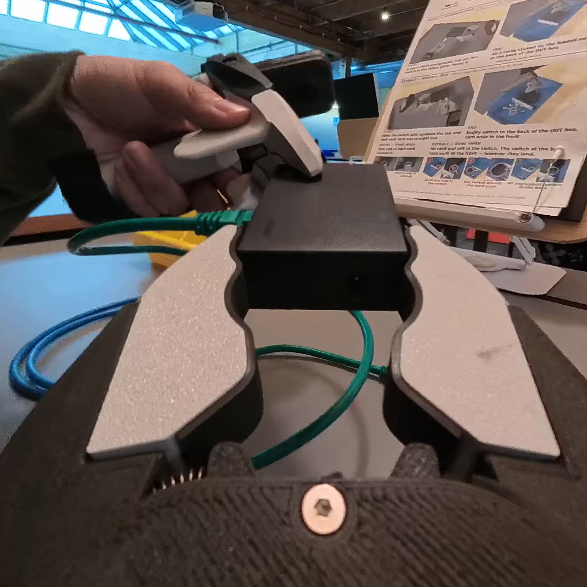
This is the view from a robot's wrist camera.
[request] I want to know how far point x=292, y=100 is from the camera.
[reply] 26.9 cm
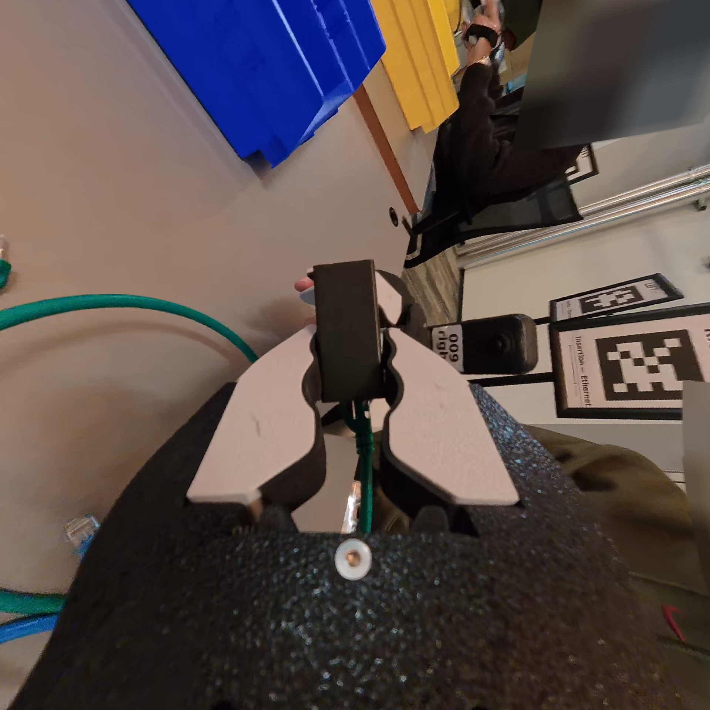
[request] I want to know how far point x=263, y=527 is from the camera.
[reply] 5.6 cm
